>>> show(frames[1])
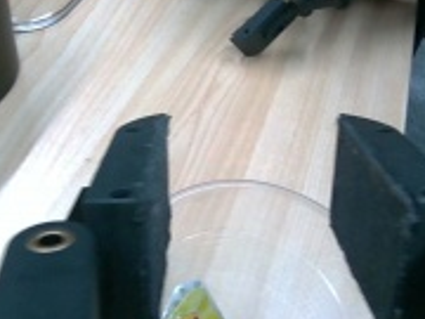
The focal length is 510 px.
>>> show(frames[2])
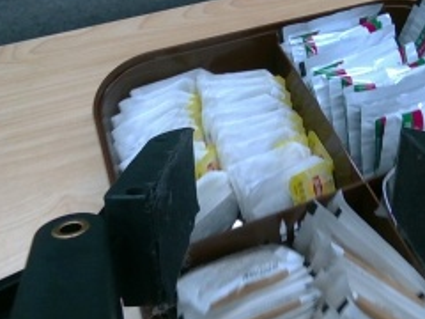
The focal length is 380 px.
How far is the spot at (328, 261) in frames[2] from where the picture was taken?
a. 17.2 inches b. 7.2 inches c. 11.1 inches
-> b. 7.2 inches
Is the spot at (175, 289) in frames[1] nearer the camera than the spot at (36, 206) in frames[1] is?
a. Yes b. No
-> a. Yes
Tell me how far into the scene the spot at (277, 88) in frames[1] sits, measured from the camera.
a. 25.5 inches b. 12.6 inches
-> b. 12.6 inches
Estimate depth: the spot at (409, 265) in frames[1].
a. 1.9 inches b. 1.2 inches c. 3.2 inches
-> c. 3.2 inches
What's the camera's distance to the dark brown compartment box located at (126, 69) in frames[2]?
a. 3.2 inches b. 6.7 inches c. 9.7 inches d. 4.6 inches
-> c. 9.7 inches
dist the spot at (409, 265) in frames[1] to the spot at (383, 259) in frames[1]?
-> 0.3 inches
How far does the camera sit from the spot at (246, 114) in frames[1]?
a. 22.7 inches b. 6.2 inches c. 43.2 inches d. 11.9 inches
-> d. 11.9 inches
